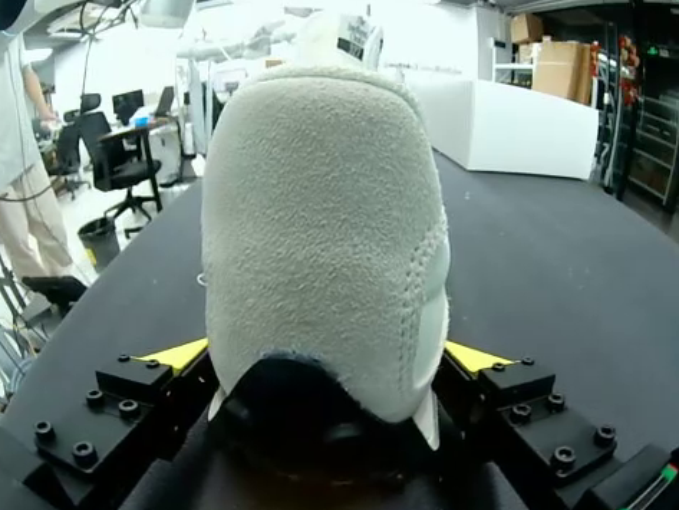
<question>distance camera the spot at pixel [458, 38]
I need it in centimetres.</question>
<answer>366.3 centimetres</answer>
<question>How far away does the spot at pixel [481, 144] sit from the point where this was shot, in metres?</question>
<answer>0.402 metres</answer>
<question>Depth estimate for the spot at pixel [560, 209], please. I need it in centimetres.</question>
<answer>30.8 centimetres</answer>
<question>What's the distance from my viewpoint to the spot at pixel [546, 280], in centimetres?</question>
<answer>18.6 centimetres</answer>
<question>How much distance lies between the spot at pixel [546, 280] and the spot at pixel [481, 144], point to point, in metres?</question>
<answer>0.291 metres</answer>
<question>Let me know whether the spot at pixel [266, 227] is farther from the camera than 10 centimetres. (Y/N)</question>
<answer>N</answer>
